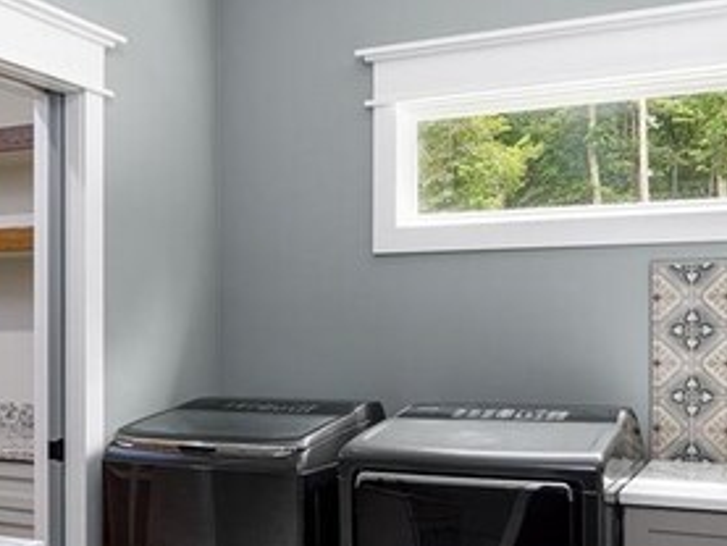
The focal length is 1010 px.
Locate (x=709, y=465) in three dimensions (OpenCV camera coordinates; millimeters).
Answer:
(1004, 565, 2988)

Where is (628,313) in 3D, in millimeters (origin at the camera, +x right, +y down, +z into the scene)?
(802, 129, 3143)

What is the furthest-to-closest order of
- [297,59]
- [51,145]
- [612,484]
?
[297,59], [51,145], [612,484]

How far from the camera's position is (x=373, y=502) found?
8.53 ft

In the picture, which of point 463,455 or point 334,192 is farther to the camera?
point 334,192

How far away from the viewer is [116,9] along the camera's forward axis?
3199mm

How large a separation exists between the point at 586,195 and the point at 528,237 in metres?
0.24

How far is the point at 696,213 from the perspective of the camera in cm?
310

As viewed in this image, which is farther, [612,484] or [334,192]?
[334,192]

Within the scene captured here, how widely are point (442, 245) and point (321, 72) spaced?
0.77 m

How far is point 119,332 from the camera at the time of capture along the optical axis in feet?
10.3

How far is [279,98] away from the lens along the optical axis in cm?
366

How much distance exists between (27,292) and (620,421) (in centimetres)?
215

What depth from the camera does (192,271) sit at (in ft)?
11.6

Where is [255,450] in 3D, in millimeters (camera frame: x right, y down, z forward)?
(-295, 484, 2717)

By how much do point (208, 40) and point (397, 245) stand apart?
3.45 feet

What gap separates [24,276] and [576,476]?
2.24 m

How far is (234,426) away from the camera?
2.92 metres

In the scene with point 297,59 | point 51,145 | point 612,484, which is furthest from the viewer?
point 297,59

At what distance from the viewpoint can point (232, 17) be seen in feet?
12.3

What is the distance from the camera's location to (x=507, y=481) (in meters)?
2.45

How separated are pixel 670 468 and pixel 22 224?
233 centimetres
